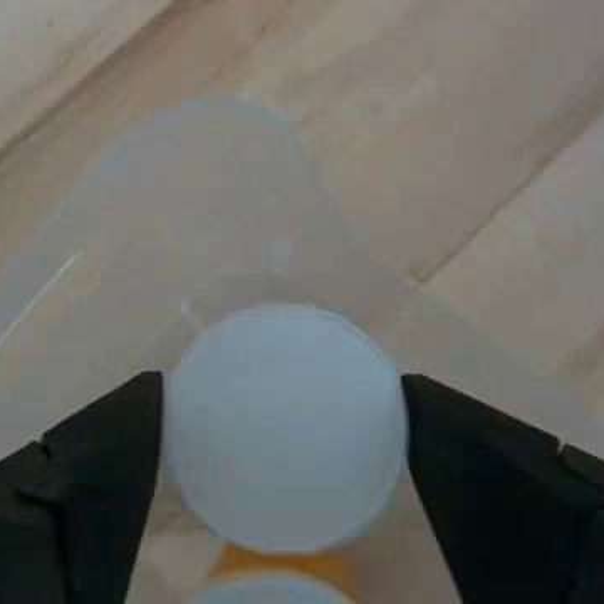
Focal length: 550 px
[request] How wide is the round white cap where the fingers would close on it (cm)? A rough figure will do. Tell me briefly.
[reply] From the image, the width of the round white cap is estimated at 4 centimetres.
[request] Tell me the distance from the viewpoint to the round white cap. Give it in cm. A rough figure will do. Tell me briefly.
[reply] In camera coordinates, the round white cap has a depth of 9 centimetres.
